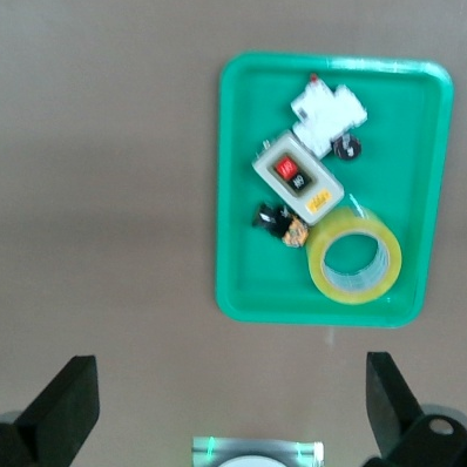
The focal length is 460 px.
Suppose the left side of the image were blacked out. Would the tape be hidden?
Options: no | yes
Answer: no
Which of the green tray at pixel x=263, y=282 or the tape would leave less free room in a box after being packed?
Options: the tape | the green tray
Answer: the green tray
